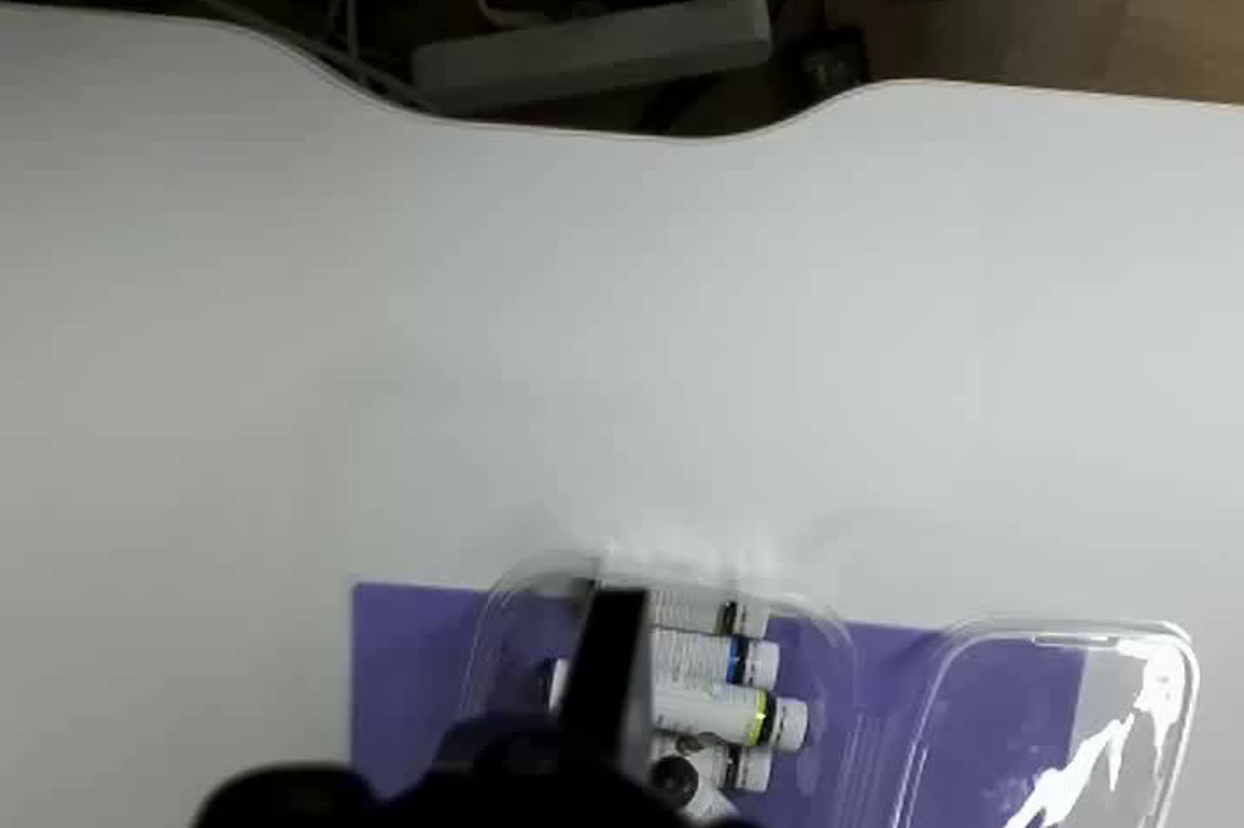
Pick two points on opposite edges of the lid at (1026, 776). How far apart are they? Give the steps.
Actual span ≈ 13.0 cm
Opposite edges: (898, 773), (1172, 780)
Apparent span = √((1172 - 898)² + (780 - 773)²) = 274 px
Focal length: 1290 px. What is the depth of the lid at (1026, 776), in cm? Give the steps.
Depth = focal length × actual span / apparent span = 1290 × 13.0 / 274 = 61.2 cm
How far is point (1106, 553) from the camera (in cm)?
57.1
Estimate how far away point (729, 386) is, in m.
0.544
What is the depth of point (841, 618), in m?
0.576
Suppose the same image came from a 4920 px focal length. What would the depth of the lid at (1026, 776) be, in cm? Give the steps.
Depth = focal length × actual span / apparent span = 4920 × 13.0 / 274 = 233.4 cm
